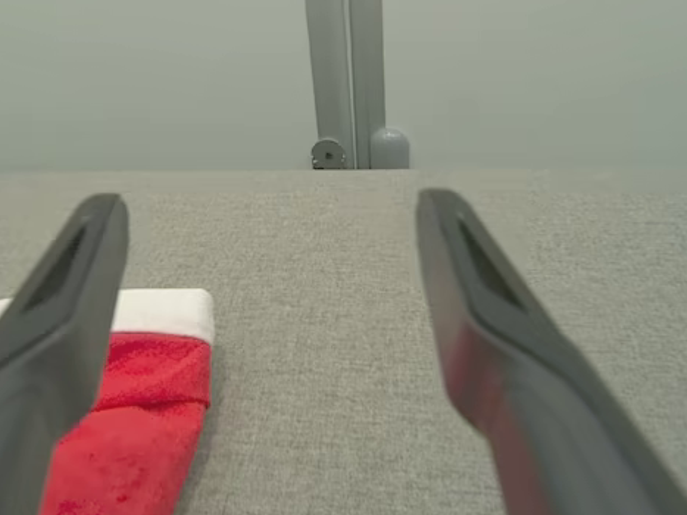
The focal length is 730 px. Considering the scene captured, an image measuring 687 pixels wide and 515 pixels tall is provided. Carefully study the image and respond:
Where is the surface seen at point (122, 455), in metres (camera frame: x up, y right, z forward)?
(-0.061, -0.068, 0.227)

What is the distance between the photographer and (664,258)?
33.9 cm

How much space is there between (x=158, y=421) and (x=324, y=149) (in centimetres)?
50.4

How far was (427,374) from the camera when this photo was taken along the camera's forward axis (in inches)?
11.17

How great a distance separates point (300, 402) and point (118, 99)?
0.520 meters

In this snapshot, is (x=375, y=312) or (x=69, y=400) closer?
(x=69, y=400)

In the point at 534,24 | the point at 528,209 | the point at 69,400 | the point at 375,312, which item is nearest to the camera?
the point at 69,400

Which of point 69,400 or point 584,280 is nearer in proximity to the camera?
point 69,400

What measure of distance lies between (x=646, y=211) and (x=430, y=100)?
13.51 inches

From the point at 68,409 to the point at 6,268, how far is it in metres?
0.301

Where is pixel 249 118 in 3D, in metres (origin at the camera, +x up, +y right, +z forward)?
(0.135, -0.092, 0.703)

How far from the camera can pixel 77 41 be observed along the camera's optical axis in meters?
0.669

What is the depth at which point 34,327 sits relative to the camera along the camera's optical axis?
8.2 centimetres

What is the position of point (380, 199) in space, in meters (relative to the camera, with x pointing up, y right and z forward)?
(0.031, 0.019, 0.393)

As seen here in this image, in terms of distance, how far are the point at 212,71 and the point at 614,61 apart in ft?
1.180

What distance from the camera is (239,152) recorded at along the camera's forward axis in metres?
0.724

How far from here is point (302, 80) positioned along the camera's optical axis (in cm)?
67.9

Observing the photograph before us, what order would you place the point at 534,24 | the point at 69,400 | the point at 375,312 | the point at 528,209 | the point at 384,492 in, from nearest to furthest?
the point at 69,400 → the point at 384,492 → the point at 375,312 → the point at 528,209 → the point at 534,24

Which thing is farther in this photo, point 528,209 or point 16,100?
point 16,100

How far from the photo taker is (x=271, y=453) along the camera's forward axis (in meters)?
0.258

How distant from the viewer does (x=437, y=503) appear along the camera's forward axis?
24.1 centimetres

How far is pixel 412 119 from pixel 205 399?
1.608ft

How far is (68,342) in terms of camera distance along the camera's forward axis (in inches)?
3.25
